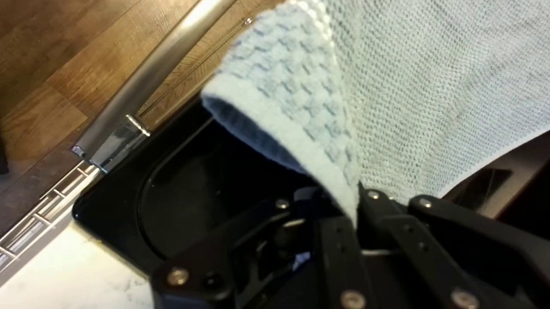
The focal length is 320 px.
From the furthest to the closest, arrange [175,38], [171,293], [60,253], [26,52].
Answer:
[26,52]
[175,38]
[60,253]
[171,293]

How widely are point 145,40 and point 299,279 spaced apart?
1082 millimetres

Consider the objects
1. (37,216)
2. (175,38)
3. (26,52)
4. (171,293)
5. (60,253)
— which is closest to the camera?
(171,293)

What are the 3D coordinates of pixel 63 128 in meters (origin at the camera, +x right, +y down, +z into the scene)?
(-0.656, -0.080, 0.972)

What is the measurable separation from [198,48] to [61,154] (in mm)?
546

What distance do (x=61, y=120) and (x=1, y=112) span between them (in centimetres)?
14.7

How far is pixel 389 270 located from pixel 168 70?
10.00 inches

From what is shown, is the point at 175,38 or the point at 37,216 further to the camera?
the point at 37,216

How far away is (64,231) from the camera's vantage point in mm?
225

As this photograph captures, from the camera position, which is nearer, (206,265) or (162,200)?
(206,265)

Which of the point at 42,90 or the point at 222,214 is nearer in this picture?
the point at 222,214

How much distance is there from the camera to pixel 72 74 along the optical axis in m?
0.95

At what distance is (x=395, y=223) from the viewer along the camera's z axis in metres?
0.10

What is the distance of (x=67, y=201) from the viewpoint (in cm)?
57.2

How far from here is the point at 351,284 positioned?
73mm

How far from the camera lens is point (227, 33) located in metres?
1.07

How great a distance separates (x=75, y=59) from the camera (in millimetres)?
947

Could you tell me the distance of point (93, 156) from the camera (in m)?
0.28

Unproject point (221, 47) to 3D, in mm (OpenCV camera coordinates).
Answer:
(-189, -365, 1074)

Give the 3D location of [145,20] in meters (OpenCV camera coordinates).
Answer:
(-0.413, -0.422, 0.989)

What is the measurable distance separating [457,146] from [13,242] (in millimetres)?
665

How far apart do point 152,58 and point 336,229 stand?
0.24 m

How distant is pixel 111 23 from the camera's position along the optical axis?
3.147 feet
